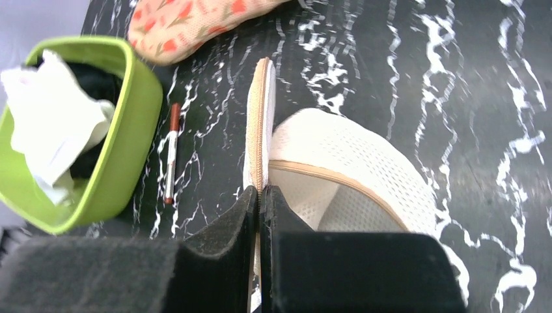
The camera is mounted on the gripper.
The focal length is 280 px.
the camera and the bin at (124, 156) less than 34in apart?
yes
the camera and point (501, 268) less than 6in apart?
no
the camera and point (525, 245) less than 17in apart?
yes
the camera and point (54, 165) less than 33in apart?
yes
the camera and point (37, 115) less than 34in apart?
yes
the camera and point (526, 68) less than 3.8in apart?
no
